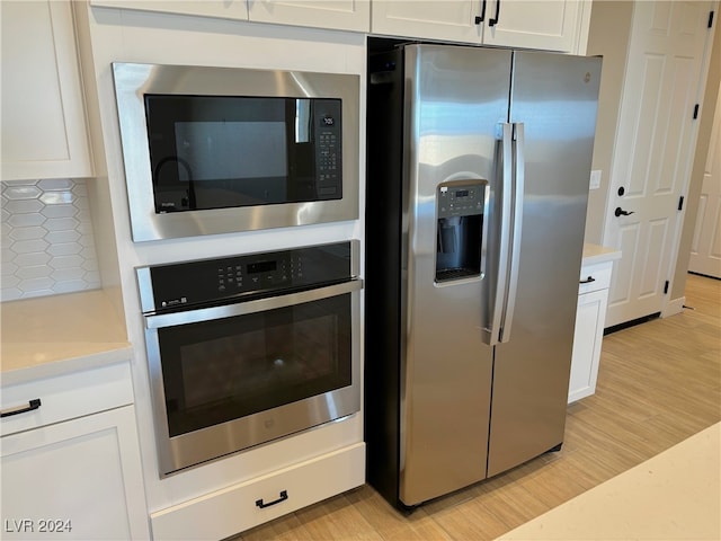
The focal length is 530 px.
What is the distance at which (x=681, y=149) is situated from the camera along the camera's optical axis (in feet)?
12.8

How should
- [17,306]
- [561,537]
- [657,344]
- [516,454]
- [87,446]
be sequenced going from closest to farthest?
[561,537], [87,446], [17,306], [516,454], [657,344]

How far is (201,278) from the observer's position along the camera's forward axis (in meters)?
1.58

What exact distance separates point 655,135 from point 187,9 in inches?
135

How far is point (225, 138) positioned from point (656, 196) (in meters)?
3.48

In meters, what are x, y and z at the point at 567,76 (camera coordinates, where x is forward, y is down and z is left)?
(1.94, -0.71, -0.76)

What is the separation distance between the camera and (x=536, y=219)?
6.67 ft

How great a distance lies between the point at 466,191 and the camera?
1853 mm

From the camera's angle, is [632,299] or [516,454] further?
[632,299]

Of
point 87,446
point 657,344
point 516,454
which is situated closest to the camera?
point 87,446

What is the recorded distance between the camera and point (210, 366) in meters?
1.68

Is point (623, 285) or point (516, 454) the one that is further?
point (623, 285)

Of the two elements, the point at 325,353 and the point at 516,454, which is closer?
the point at 325,353

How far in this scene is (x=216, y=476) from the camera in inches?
71.5

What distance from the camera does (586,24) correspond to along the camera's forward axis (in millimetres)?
2180

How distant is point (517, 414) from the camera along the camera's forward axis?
7.50 ft

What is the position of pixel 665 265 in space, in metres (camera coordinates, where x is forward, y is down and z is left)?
(4.16, -0.04, -2.40)

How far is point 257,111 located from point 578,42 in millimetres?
1446

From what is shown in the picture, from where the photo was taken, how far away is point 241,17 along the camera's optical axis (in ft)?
4.83

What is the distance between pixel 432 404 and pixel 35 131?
1598 mm

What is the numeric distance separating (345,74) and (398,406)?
1.21 meters

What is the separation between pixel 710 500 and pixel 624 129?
3.15 m

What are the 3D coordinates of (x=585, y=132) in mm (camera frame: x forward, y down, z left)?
(2057, -536, -873)
